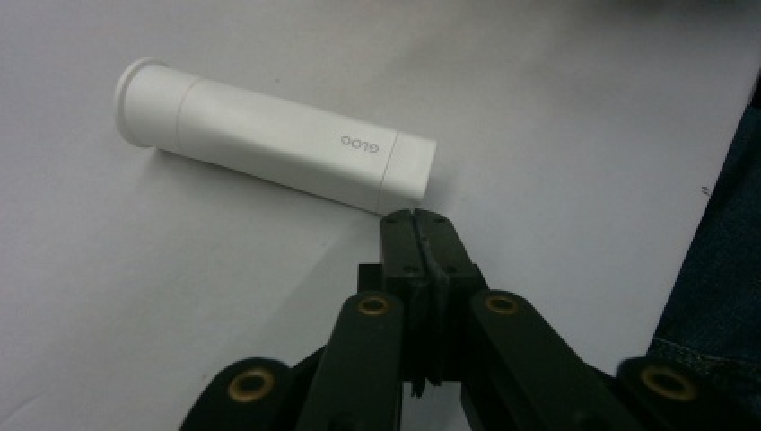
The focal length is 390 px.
### Please, the length of the white tube?
1: 12.9 cm
2: 8.8 cm
2

### how wide would u say the white tube is
1: 5.0 cm
2: 10.4 cm
3: 2.4 cm
3

### Tell me the distance from the viewpoint to the white tube.
1: 22.3 cm
2: 2.2 cm
3: 4.8 cm
4: 10.3 cm
4

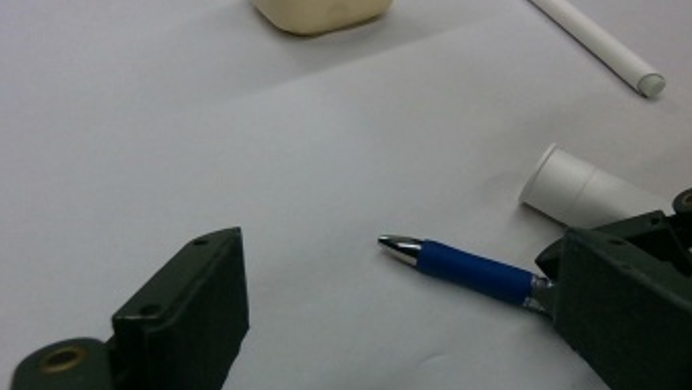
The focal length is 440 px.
### Please, the length of the pen located at 486,276?
1: 5.8 cm
2: 1.7 cm
3: 3.2 cm
4: 10.7 cm
1

### how wide would u say the pen located at 486,276 is
1.1 cm

### Tell me the distance from the viewpoint to the cream square cup.
1: 24.4 cm
2: 39.7 cm
1

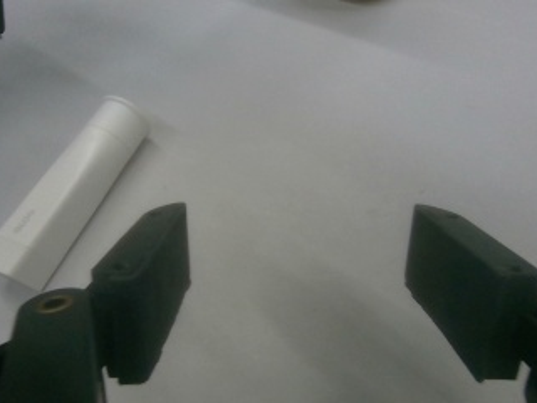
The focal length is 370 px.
### Tell me the distance from the viewpoint to the white tube.
1: 13.4 cm
2: 8.4 cm
1

